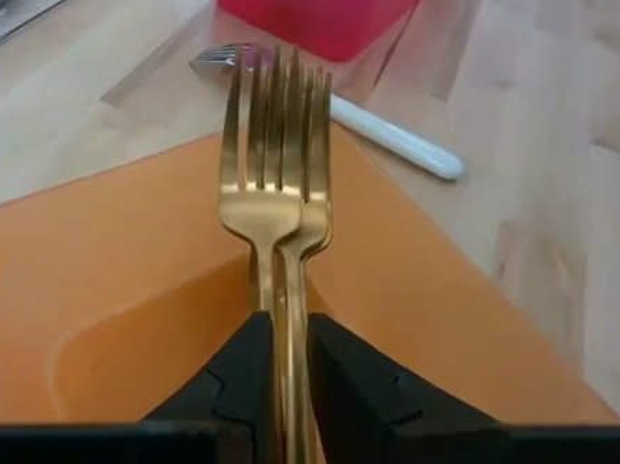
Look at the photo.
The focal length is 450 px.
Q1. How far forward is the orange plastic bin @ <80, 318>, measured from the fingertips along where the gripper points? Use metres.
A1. 0.056 m

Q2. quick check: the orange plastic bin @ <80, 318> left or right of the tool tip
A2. left

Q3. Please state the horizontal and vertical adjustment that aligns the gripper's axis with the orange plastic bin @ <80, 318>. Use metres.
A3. left: 0.075 m, then down: 0.027 m

